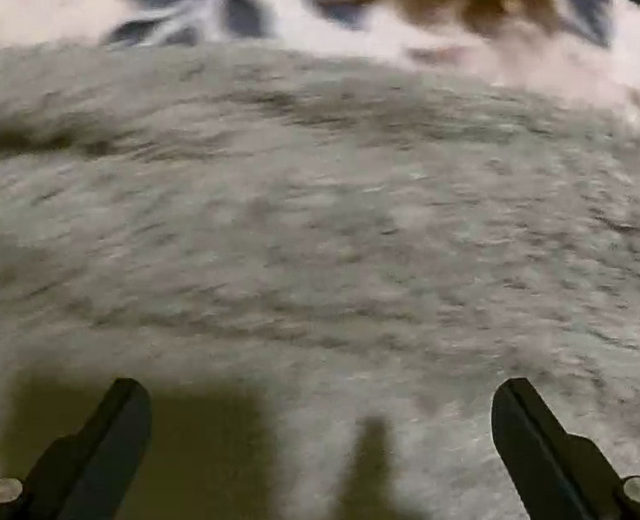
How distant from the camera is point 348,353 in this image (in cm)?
17.2

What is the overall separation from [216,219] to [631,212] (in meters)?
0.158

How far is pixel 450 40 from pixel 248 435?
6.77 inches

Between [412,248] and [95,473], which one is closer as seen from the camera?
[95,473]

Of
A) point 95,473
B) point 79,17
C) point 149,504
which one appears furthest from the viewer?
point 79,17

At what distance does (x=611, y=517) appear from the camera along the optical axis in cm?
6.8

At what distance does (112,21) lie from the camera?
0.627 ft

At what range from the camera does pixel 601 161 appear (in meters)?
0.179

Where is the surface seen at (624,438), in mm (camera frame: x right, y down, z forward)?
(121, 72, 172)

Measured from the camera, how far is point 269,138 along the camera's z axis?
0.178 metres

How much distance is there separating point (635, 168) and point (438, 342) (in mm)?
108

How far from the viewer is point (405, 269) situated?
173 millimetres

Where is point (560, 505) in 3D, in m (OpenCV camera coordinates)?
(0.044, 0.045, 0.080)

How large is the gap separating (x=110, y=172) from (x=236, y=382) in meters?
0.085

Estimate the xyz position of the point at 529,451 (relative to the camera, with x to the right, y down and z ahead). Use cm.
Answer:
(4.3, 4.0, 9.5)

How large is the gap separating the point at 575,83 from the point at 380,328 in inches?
5.40

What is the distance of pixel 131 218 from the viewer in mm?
171

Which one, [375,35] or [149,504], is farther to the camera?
[375,35]

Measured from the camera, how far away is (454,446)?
0.172 meters

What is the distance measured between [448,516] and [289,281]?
4.05 inches

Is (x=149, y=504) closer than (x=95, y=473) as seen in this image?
No

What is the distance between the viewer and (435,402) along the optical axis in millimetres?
173

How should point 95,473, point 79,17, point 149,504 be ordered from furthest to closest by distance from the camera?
point 79,17 > point 149,504 > point 95,473
